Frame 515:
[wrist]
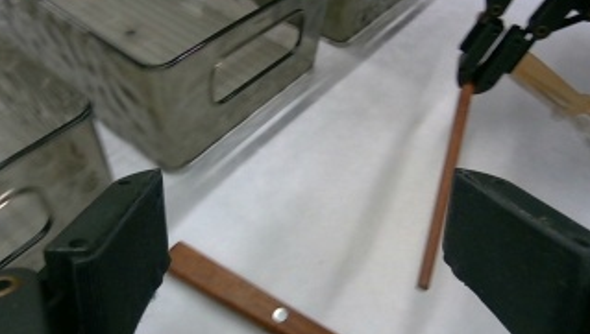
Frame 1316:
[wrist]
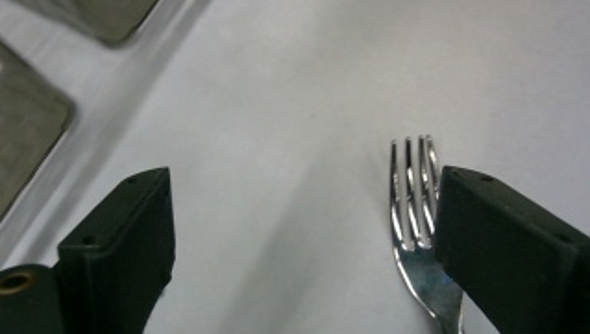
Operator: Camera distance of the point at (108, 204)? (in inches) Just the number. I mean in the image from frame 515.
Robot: 3.0
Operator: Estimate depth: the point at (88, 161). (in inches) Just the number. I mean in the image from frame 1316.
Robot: 6.7
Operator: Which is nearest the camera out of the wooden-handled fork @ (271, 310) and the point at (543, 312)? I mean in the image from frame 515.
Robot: point at (543, 312)
